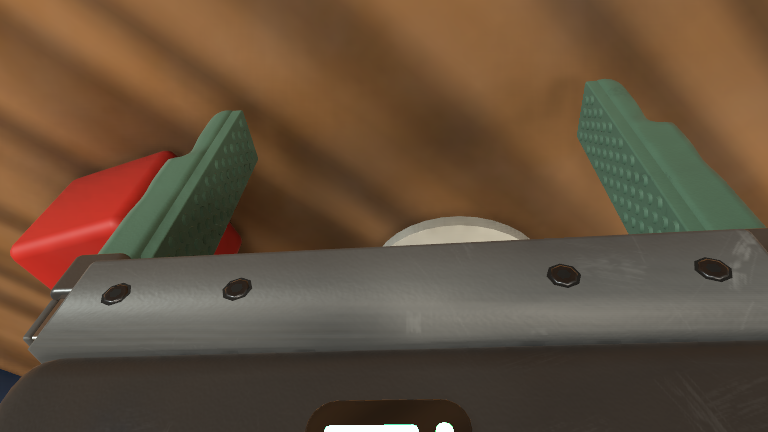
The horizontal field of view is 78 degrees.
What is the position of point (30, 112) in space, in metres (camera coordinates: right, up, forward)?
(-0.148, 0.043, 0.199)

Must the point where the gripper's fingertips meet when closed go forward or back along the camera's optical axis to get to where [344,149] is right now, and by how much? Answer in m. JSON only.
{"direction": "forward", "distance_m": 0.037}

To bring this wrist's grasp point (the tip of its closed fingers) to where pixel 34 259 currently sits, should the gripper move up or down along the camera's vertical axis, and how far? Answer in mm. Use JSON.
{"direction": "down", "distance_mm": 49}

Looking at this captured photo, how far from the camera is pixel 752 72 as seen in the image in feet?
0.529

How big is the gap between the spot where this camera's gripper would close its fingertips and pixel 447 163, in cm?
4.2

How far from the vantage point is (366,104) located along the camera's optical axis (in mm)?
183

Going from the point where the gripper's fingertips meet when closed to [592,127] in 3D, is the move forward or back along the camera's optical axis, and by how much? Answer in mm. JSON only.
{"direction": "back", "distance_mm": 18}

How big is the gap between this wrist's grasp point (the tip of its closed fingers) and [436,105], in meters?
0.025

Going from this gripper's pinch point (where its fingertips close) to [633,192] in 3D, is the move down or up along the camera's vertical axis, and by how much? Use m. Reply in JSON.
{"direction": "down", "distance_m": 0.026}

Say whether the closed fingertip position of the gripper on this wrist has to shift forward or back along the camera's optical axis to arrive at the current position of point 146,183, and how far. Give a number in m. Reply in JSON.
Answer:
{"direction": "forward", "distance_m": 0.026}

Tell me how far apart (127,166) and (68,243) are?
42mm

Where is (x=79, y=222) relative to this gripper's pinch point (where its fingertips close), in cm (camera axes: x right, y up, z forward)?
(-12.3, -3.4, 1.8)

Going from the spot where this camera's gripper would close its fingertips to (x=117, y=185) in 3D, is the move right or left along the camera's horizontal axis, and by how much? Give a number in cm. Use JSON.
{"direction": "left", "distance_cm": 11.6}

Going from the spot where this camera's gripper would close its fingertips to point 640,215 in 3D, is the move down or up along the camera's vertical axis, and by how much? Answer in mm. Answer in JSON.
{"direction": "down", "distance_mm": 31}

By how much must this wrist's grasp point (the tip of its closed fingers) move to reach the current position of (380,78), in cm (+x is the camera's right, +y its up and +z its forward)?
(-1.0, 1.9, 1.4)

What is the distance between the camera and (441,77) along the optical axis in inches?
6.79

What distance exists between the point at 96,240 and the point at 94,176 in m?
0.050

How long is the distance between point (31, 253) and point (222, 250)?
0.071 m

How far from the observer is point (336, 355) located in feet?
0.210

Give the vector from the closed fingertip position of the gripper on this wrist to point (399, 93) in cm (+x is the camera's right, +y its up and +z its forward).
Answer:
(-0.3, 1.4, 1.8)
